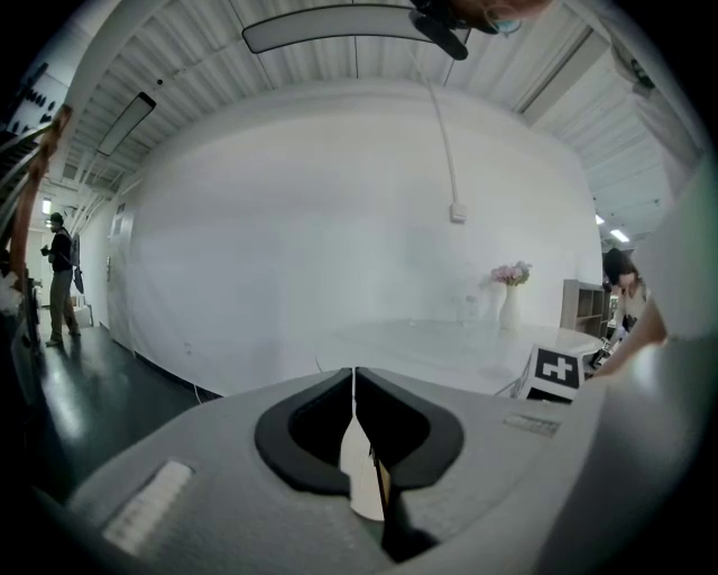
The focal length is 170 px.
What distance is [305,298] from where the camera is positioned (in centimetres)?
86.5

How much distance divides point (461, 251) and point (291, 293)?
0.95m

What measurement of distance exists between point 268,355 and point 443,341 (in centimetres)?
90.4

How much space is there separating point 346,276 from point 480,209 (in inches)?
34.64

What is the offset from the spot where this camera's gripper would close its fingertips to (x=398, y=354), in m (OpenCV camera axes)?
(0.112, 0.141, 0.341)

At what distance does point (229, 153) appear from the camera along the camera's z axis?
0.92 metres

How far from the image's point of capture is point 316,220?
86.6cm

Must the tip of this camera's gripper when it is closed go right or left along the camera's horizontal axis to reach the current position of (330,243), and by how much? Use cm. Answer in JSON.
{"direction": "left", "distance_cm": 14.3}

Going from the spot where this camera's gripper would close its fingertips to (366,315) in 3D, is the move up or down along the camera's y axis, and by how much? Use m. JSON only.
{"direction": "down", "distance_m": 0.096}

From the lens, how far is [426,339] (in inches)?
22.13

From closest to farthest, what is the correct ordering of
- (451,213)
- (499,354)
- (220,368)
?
1. (499,354)
2. (451,213)
3. (220,368)

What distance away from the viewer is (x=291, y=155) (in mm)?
883

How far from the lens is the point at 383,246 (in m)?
0.85

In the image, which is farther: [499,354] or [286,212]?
[286,212]

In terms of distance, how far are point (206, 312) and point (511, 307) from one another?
175.4 cm

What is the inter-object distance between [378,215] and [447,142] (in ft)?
2.41

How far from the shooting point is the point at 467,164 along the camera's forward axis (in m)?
0.82

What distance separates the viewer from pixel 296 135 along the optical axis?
2.898 feet

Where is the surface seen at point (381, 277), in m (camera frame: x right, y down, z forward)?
(0.129, -0.038, 0.845)

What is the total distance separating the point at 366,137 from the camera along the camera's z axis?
0.86 meters

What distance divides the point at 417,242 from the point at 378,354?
24.55 inches

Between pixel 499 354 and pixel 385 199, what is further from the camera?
pixel 385 199

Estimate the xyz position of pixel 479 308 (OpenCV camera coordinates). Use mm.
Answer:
(683, 126, 816)

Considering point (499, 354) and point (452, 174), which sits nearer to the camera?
point (499, 354)

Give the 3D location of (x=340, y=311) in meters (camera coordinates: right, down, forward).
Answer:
(-0.081, 0.133, 0.855)

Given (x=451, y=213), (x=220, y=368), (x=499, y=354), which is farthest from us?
(x=220, y=368)

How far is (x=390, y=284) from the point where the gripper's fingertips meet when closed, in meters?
0.75
